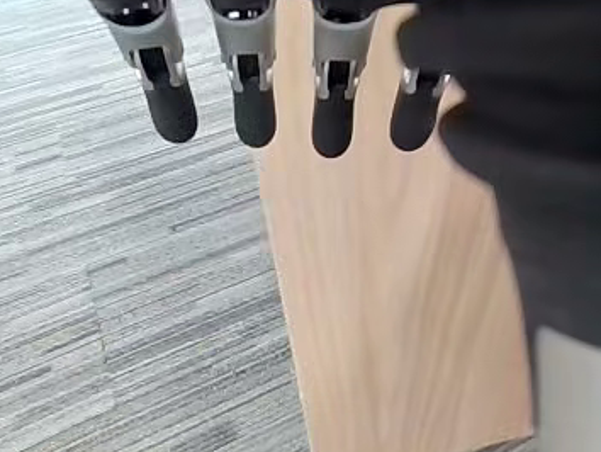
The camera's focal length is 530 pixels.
How much extra depth does the spot at (112, 116) have over the spot at (515, 228), in millimeters?
Around 929 millimeters deeper.
does the spot at (0, 9) sit further than 1000 millimeters away from the lens
yes
Compare the depth of the spot at (177, 128) and the spot at (168, 22). Which is farther?
The spot at (177, 128) is the more distant one.
How far off is the spot at (112, 116) from the spot at (0, 9), in millimeters?
Best guess: 911 millimeters.
At what distance from the camera does the spot at (477, 347) appear, in millimeters?
317 millimeters from the camera.
How far into the scene is the spot at (406, 362), counting from the camera, in millimeters?
It's 308 millimeters away.
